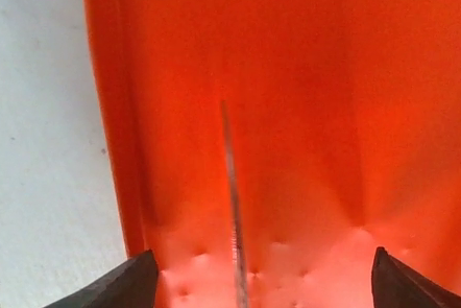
the orange tray at column 418, row 78 L/R of the gripper: right
jaw tips to the orange tray at column 418, row 78 forward along the approach axis: 39 millimeters
